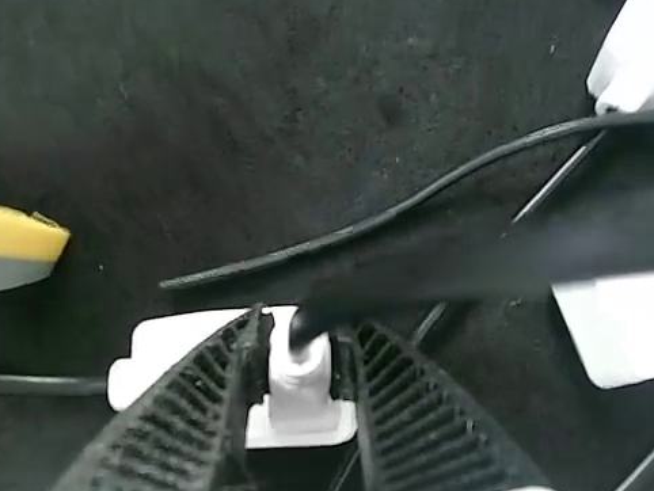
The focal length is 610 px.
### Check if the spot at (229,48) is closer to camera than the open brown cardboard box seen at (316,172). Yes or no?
No open brown cardboard box visible.

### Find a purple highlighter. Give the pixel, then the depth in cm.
Not found.

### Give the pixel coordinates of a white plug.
(299,403)

